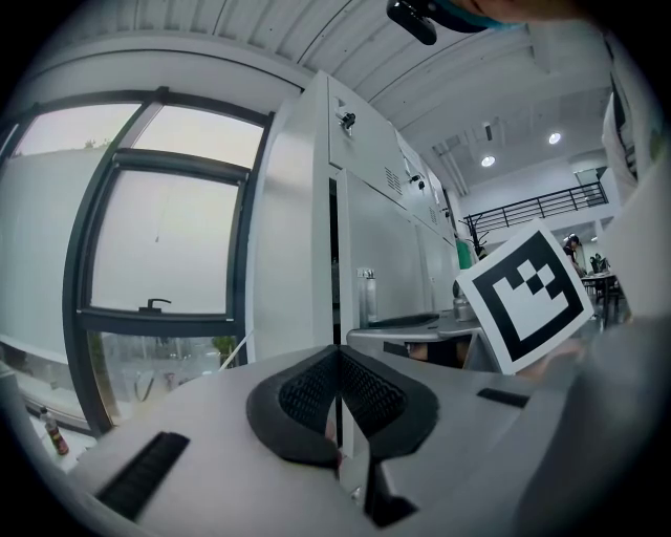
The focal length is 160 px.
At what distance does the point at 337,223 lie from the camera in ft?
0.715

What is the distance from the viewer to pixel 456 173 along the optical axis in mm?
4190

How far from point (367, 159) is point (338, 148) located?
0.088m

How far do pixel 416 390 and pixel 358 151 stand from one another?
1.255 feet

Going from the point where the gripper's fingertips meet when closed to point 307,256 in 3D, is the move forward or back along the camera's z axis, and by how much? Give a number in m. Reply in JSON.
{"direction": "forward", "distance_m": 0.082}

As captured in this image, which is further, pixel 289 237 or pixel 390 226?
pixel 390 226

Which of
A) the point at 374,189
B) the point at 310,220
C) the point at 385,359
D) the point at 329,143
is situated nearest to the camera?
the point at 385,359

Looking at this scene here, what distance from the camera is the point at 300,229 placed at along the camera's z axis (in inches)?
8.53

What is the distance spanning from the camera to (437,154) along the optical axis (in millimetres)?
3675

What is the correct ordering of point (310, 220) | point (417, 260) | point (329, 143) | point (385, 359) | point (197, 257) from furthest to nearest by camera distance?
point (197, 257) > point (417, 260) > point (329, 143) > point (310, 220) > point (385, 359)

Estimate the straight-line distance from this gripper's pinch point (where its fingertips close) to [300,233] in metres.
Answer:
0.157

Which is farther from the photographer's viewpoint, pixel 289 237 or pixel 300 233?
pixel 289 237

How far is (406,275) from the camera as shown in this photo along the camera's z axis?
30.1cm

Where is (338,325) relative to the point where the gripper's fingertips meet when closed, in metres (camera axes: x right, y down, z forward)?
(-0.006, 0.021, 0.084)

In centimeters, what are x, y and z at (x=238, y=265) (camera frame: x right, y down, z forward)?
(-48.5, -0.5, 70.9)

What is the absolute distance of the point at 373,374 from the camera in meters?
0.069

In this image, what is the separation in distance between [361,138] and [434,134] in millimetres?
1610

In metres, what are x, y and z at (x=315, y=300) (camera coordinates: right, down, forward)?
(-0.025, 0.039, 0.180)

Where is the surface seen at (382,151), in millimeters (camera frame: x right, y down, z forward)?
(125, -318, 370)

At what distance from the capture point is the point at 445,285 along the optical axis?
488 millimetres

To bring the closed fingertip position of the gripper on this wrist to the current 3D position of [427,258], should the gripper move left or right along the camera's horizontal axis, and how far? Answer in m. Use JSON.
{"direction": "right", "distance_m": 0.244}

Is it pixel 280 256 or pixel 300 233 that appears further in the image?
pixel 280 256

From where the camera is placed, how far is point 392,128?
49.3cm

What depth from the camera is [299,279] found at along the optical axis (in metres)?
0.206

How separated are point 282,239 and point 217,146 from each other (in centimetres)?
111.7

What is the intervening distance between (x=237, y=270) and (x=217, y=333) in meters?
0.322

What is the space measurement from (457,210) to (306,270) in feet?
22.497
